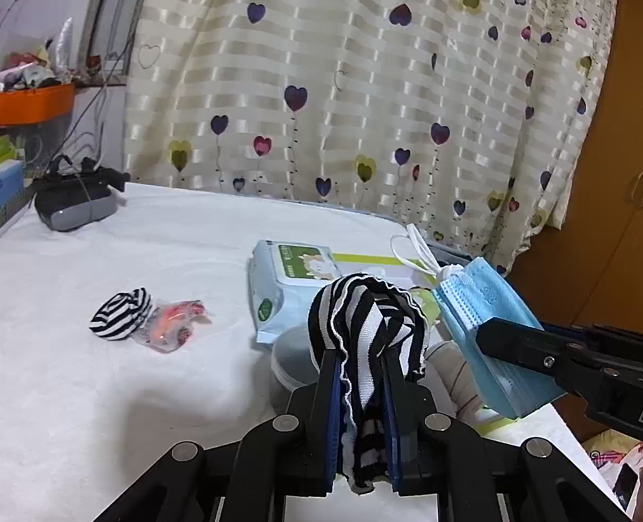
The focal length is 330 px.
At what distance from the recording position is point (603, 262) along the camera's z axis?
28.83 inches

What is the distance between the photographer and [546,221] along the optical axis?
3.039 feet

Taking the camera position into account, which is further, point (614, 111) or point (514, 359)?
point (614, 111)

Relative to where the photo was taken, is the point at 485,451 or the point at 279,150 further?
the point at 279,150

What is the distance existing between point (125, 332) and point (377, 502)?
0.861ft

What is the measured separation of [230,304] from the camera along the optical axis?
0.359 metres

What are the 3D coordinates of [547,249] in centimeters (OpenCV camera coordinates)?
(77.1, -4.8, 94.0)

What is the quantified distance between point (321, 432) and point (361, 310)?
0.169 ft

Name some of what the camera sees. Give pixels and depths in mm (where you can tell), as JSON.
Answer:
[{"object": "round grey container", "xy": [294, 360], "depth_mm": 240}, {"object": "bed", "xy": [64, 392]}, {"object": "blue face mask", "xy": [471, 301], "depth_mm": 151}, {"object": "black-and-white striped cloth", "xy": [359, 307], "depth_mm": 119}, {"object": "dark headset", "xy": [77, 202], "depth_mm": 391}]

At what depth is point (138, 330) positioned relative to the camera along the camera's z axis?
28.0cm

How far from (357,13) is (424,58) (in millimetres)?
203

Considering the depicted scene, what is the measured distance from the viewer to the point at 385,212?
91.3cm

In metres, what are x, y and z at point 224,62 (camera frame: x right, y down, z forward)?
(-0.221, -0.430, 0.606)

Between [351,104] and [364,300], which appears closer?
[364,300]

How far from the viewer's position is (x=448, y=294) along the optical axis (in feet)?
0.515

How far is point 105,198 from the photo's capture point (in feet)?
1.438

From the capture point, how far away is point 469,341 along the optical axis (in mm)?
147

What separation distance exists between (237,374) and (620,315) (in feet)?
3.324
